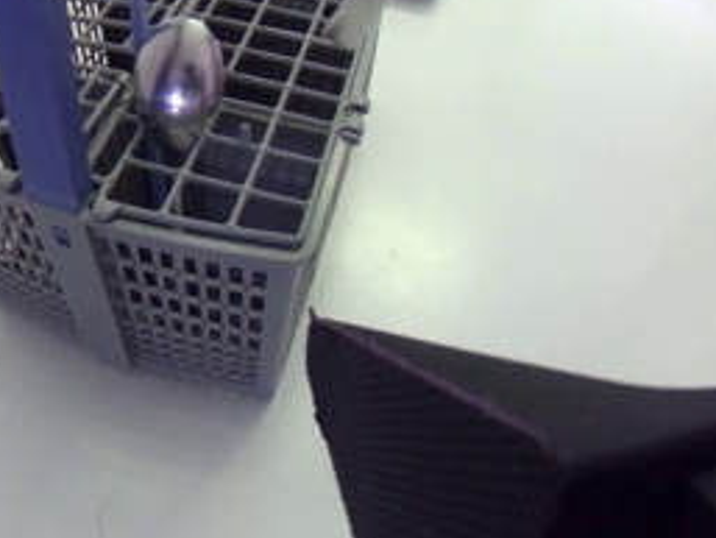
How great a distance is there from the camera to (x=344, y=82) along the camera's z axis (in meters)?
0.210

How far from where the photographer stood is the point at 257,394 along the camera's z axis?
0.853 ft

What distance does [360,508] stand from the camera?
3.64 inches

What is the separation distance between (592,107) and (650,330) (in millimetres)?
168

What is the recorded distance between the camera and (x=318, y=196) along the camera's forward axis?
0.181m

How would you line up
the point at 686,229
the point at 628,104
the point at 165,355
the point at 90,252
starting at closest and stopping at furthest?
the point at 90,252, the point at 165,355, the point at 686,229, the point at 628,104

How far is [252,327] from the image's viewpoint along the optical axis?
0.682 ft

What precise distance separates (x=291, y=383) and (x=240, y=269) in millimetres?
110

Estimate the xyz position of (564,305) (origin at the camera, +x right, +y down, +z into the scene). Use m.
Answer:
(0.109, 0.021, 0.321)

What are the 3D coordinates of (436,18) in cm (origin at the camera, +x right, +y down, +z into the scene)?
(6.5, -18.0, 44.2)

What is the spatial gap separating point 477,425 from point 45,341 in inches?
9.99

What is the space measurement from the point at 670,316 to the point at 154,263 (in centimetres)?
28.3

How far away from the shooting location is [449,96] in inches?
15.52

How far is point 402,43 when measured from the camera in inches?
16.48

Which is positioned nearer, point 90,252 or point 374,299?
point 90,252

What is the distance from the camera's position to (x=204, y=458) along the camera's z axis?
0.822 ft

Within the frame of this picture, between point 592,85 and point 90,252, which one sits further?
point 592,85

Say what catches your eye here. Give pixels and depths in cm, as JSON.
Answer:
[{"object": "blue handle", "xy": [40, 20], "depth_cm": 11.7}, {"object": "spoon", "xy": [179, 76], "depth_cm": 16.8}]
